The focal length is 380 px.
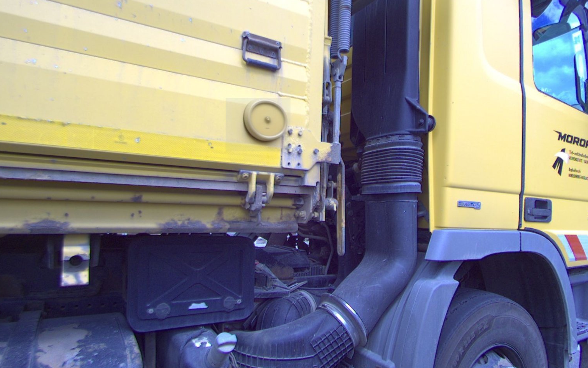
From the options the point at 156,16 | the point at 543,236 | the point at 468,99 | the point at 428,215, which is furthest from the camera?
the point at 543,236

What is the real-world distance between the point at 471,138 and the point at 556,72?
0.63 metres

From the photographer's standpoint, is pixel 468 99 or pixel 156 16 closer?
pixel 156 16

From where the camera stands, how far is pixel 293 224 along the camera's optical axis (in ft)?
9.29

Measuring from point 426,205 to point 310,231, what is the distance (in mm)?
1223

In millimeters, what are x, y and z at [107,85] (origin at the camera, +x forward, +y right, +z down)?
(1255, -601, -305)

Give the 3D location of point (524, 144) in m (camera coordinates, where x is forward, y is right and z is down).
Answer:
(1.87, 1.13, -0.19)

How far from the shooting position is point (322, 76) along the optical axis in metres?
1.15

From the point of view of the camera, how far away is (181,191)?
1239 mm

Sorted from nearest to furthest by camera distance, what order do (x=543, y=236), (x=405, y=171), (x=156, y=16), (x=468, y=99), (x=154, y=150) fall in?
(x=156, y=16), (x=154, y=150), (x=468, y=99), (x=405, y=171), (x=543, y=236)

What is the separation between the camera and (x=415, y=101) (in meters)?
1.75

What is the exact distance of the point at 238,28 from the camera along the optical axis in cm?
105

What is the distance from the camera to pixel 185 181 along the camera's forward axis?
124cm

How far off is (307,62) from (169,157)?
1.87ft

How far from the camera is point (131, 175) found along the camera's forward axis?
1.11m

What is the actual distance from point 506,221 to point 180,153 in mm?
1544

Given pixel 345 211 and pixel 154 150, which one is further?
pixel 345 211

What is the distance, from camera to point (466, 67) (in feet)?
5.16

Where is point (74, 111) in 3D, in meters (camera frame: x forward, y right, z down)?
(1.20, -0.68, -0.22)

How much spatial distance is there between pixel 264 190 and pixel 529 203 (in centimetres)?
154

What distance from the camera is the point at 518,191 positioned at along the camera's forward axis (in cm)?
183

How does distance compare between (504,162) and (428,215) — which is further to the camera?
(504,162)

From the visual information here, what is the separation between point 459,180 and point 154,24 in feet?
4.18
